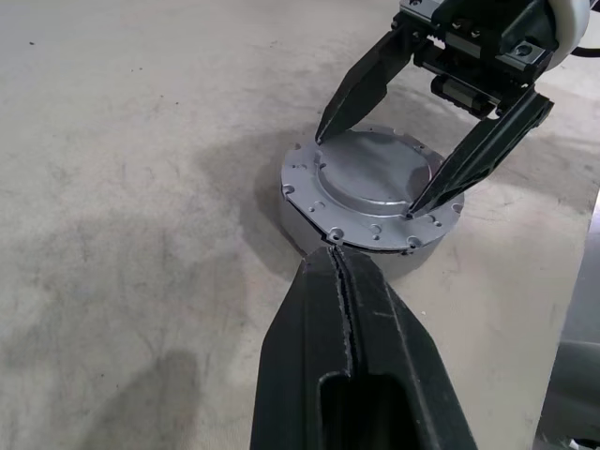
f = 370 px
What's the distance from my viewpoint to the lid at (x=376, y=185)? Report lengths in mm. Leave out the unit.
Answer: 172
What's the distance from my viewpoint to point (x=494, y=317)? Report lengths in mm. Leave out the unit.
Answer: 176
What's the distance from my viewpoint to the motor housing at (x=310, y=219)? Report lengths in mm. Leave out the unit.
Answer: 165
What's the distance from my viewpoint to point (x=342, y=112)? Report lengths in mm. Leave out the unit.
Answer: 189
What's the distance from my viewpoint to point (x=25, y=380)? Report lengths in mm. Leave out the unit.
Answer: 141
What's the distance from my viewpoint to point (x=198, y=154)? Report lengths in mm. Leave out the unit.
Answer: 227
